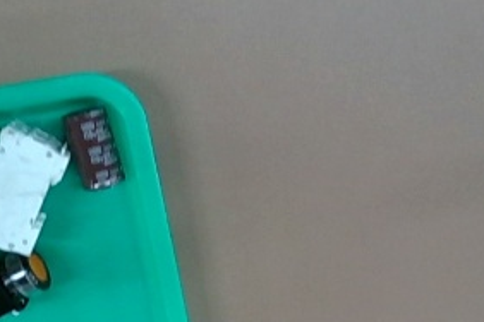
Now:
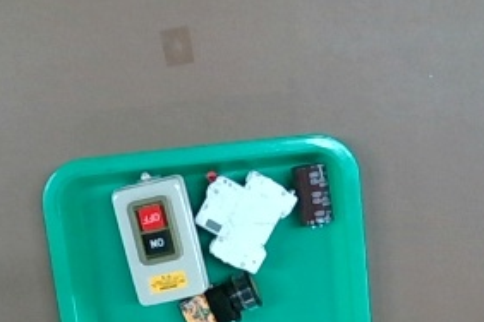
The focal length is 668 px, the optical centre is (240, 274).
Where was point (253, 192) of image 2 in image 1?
[9, 156]
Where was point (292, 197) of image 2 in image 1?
[62, 158]
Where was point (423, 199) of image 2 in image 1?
[239, 141]
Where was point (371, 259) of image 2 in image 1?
[182, 218]
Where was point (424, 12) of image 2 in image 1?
out of view
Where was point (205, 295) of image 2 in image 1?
out of view
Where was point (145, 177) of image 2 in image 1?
out of view
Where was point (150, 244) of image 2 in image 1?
out of view
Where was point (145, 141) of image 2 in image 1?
out of view
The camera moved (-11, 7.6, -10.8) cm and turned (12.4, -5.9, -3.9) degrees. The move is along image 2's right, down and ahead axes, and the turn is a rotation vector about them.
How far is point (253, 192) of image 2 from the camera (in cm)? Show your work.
Same point in image 1: (9, 156)
Lens distortion: small
Without the rotation = (9, 156) rotated by (-12.4, 5.9, 3.9) degrees = (90, 291)
Parallax in x = 90 - 253 = -163 px
Pixels from centre = 90 - 240 = -150 px
Depth = (focal length · move right - pixels from centre · move ahead) / parallax = (668 · (-11) - (-150) · (-10.8)) / (-163) = (-7348 - 1620) / (-163) = -8968 / (-163) = 55.0 cm
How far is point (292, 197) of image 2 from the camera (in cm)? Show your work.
Same point in image 1: (62, 158)
Lens distortion: small
Without the rotation = (62, 158) rotated by (-12.4, 5.9, 3.9) degrees = (139, 296)
Parallax in x = 139 - 292 = -153 px
Pixels from centre = 139 - 240 = -101 px
Depth = (focal length · move right - pixels from centre · move ahead) / parallax = (668 · (-11) - (-101) · (-10.8)) / (-153) = (-7348 - 1090.8) / (-153) = -8438.8 / (-153) = 55.2 cm
